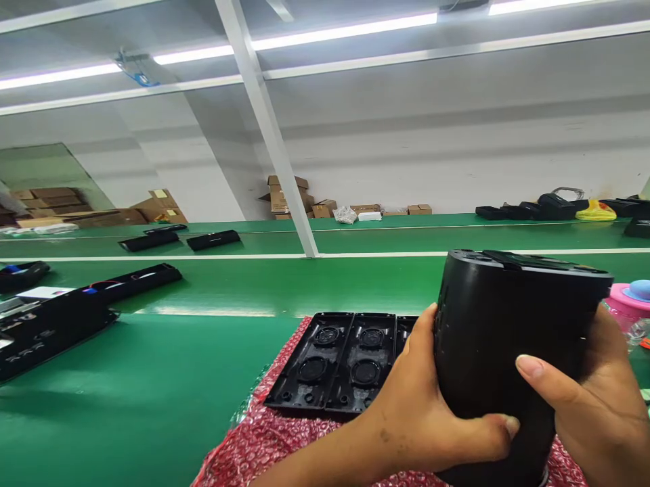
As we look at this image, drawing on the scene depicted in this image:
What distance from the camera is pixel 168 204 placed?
501.0cm

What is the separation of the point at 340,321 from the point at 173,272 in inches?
31.64

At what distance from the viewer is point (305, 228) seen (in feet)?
2.966

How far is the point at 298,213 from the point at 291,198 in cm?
7.7

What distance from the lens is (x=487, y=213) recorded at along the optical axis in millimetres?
1146

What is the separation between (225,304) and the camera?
0.762 meters

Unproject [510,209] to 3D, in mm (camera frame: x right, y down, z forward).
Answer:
(1136, -285, 1085)

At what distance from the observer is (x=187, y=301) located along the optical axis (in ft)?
2.777

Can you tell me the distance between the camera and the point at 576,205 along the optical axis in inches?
34.19

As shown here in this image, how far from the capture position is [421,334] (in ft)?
0.541

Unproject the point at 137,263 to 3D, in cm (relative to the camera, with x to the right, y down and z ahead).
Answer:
(-71.3, 10.7, 108.4)

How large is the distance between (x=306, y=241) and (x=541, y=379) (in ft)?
2.868

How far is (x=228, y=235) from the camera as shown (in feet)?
4.885

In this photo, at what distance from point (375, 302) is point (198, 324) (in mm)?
475

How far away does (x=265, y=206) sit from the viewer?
155.71 inches

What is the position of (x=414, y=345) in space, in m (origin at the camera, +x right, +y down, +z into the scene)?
(0.073, 0.113, 0.163)
